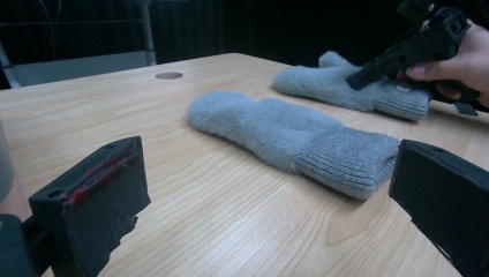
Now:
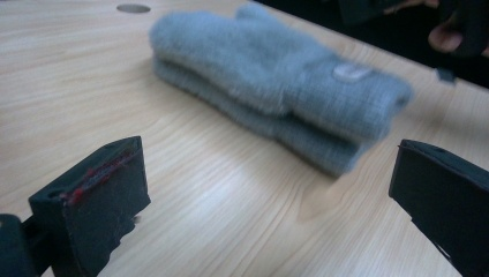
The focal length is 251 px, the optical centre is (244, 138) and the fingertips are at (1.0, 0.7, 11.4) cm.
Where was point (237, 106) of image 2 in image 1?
[259, 149]
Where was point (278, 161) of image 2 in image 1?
[304, 192]
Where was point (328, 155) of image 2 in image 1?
[346, 181]
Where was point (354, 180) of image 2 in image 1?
[380, 206]
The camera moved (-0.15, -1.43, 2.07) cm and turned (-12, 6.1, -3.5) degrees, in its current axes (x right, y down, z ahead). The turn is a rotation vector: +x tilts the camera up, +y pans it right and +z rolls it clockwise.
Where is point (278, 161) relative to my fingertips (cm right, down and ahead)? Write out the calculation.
In image 1: (304, 192)
Lens distortion: small
Corrected for the turn = (304, 192) rotated by (12, -6.1, 3.5) degrees = (274, 141)
Shift in y = 141 - 161 = -20 px
Pixels from centre = 141 - 138 = 3 px
Depth = (focal length · move down - pixels from centre · move ahead) / shift = (251 · (-1.43) - 3 · 2.07) / (-20) = (-358.93 - 6.21) / (-20) = -365.14 / (-20) = 18.3 cm
Right of the camera = (x - centre x) · depth / focal length = (278 - 244) · 18.3 / 251 = 2.5 cm
Down from the camera = (y - centre y) · depth / focal length = (161 - 138) · 18.3 / 251 = 1.7 cm
From the fingertips = (right, down, depth) - fingertips = (2.5, 1.7, 18.3) - (1.0, 0.7, 11.4) = (1.5, 1.0, 6.9) cm
Would closing now pinch that exact spot? no
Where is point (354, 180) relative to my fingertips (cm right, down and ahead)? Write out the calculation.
In image 1: (380, 206)
Lens distortion: small
Corrected for the turn = (380, 206) rotated by (12, -6.1, 3.5) degrees = (341, 157)
Shift in y = 157 - 180 = -23 px
Pixels from centre = 157 - 138 = 19 px
Depth = (focal length · move down - pixels from centre · move ahead) / shift = (251 · (-1.43) - 19 · 2.07) / (-23) = (-358.93 - 39.33) / (-23) = -398.26 / (-23) = 17.3 cm
Right of the camera = (x - centre x) · depth / focal length = (354 - 244) · 17.3 / 251 = 7.6 cm
Down from the camera = (y - centre y) · depth / focal length = (180 - 138) · 17.3 / 251 = 2.9 cm
From the fingertips = (right, down, depth) - fingertips = (7.6, 2.9, 17.3) - (1.0, 0.7, 11.4) = (6.6, 2.2, 5.9) cm
Would closing now pinch that exact spot? no
